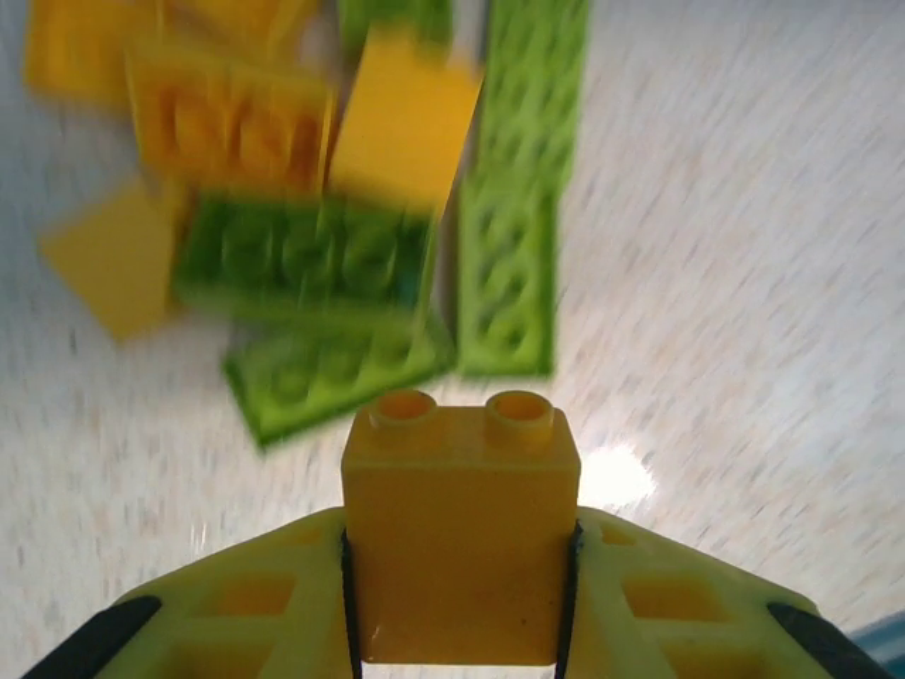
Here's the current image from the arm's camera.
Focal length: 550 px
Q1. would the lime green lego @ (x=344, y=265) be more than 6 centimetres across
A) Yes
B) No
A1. B)

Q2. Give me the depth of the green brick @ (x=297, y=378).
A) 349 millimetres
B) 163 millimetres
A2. B)

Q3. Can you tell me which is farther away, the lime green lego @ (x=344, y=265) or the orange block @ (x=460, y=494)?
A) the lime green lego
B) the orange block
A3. A)

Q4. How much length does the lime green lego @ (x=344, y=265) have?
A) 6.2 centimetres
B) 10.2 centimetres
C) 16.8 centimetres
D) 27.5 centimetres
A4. A)

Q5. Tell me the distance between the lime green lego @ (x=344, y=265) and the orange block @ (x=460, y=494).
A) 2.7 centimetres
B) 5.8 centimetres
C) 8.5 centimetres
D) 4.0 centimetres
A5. C)

